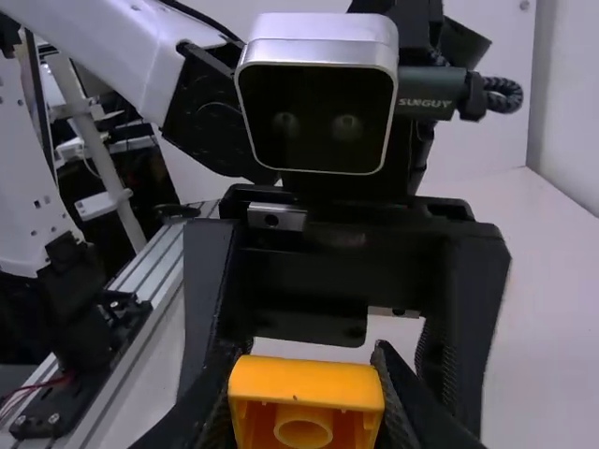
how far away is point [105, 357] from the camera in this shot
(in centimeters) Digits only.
43.8
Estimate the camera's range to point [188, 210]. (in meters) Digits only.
0.828
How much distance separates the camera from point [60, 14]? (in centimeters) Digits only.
20.8
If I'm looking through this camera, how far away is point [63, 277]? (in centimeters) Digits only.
36.6
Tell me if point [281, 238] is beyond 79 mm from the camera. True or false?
true
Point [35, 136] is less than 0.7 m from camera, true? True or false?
true
